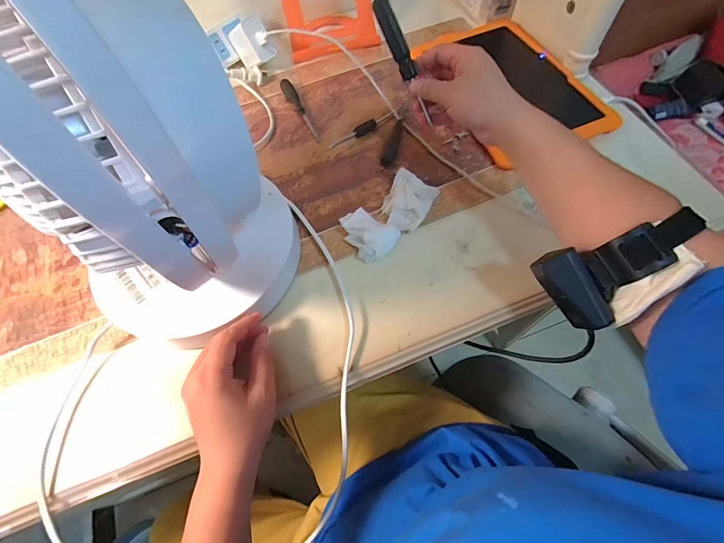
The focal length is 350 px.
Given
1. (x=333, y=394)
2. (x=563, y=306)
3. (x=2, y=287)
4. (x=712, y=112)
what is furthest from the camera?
(x=712, y=112)

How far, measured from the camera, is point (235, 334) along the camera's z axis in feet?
0.99

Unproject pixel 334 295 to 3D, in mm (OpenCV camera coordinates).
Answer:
(-30, 25, 375)

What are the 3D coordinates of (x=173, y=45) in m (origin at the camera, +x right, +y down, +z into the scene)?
(-0.099, -0.119, 0.185)

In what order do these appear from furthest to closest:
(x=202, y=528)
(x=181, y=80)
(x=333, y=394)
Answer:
(x=333, y=394), (x=202, y=528), (x=181, y=80)

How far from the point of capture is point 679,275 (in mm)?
247

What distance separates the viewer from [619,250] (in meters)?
0.27

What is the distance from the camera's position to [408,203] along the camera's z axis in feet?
1.32

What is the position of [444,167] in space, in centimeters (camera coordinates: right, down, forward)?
(10.4, -13.0, 44.2)

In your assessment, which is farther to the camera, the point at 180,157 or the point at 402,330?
the point at 402,330

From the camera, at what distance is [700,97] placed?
2.835 ft

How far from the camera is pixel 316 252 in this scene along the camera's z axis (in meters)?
0.40

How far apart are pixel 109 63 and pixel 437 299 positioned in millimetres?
310

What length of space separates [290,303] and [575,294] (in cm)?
26.3

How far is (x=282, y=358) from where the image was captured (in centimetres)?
34.4

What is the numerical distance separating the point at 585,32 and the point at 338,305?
19.12 inches

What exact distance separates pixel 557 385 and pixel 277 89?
110.6 centimetres

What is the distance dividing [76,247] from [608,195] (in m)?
0.37

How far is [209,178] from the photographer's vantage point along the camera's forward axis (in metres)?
0.21

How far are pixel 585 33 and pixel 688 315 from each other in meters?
0.42

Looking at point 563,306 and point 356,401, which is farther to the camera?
point 356,401

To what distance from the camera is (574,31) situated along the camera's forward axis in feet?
1.57
